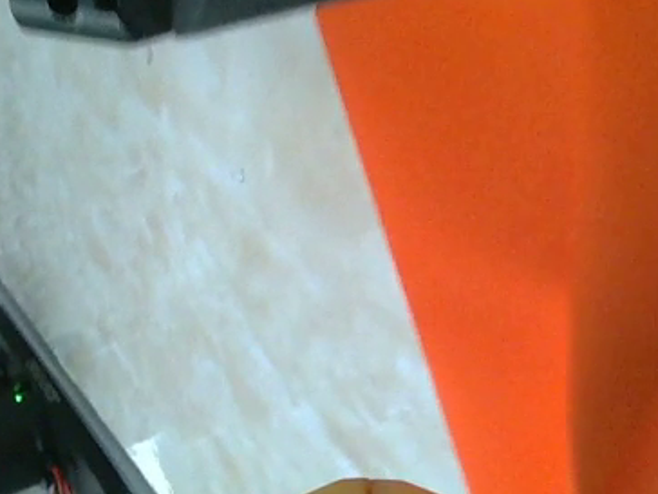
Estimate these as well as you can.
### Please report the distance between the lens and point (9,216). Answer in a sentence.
The camera sees point (9,216) at a depth of 40.9 cm.

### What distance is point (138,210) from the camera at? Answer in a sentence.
In this image, the depth of point (138,210) is roughly 26.5 cm.

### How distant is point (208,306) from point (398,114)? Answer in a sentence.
Between point (398,114) and point (208,306), the distance is 11.6 cm.

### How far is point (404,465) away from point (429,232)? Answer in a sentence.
A string stretched from point (404,465) to point (429,232) would measure 6.2 cm.

